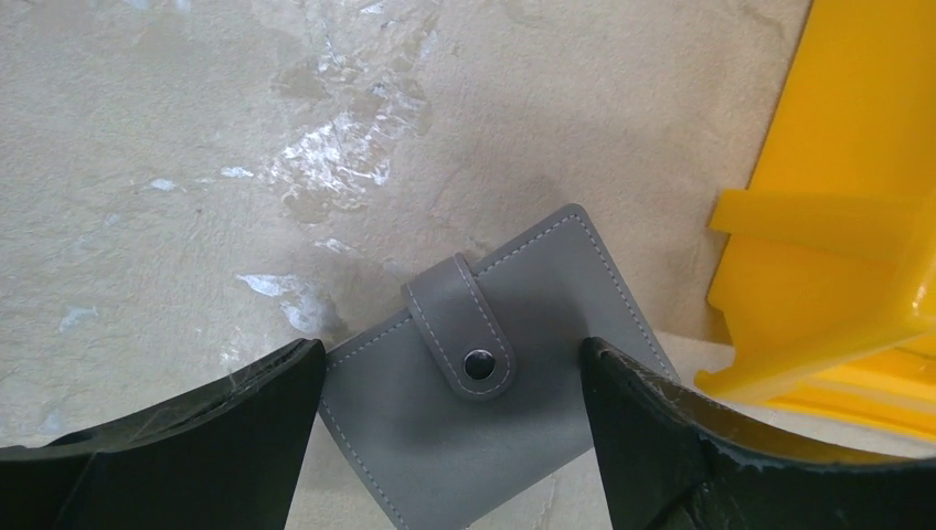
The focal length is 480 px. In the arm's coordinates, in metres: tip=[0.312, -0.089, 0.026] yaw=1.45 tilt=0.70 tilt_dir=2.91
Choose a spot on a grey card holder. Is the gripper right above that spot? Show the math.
Grey card holder: at (453, 409)
Going straight down, the gripper lands at: (450, 348)
Error right in the image ~ 0.001 m
Error up in the image ~ -0.022 m
Image right, in the arm's axes = (cos(yaw), sin(yaw)) = (cos(1.45), sin(1.45)) = (0.121, 0.993)
Image up, in the arm's axes = (-sin(yaw), cos(yaw)) = (-0.993, 0.121)
Move = error right * image right + error up * image up = 0.001 * (0.121, 0.993) + (-0.022) * (-0.993, 0.121) = (0.022, -0.002) m
New position = tip + move = (0.312, -0.089) + (0.022, -0.002) = (0.334, -0.091) m
Distance to move = sqrt(0.022**2 + (-0.002)**2) = 0.022 m
Lined up (within 0.02 m)? 0.022 >= 0.02, so no
